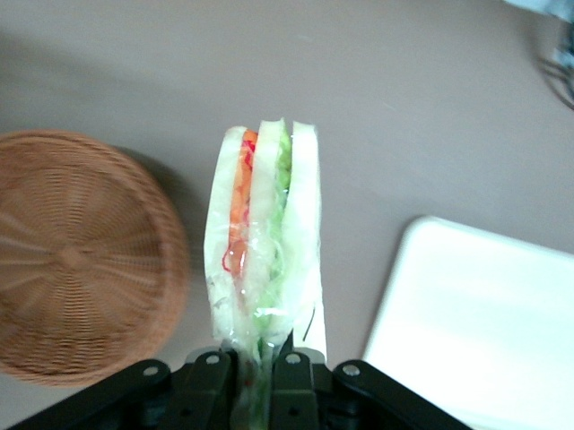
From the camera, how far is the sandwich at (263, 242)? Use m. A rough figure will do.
In camera coordinates, the sandwich at (263, 242) has a depth of 0.13 metres.
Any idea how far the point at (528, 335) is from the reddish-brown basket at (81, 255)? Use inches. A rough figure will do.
A string stretched from the point at (528, 335) to the reddish-brown basket at (81, 255) would measure 23 inches.
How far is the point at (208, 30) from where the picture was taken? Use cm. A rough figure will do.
The point at (208, 30) is at a depth of 40 centimetres.
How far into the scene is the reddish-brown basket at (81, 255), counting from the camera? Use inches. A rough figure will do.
The camera sees the reddish-brown basket at (81, 255) at a depth of 17 inches.
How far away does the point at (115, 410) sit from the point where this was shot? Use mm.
The distance between the lens and the point at (115, 410) is 94 millimetres.
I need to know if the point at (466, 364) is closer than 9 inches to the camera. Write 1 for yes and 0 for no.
0
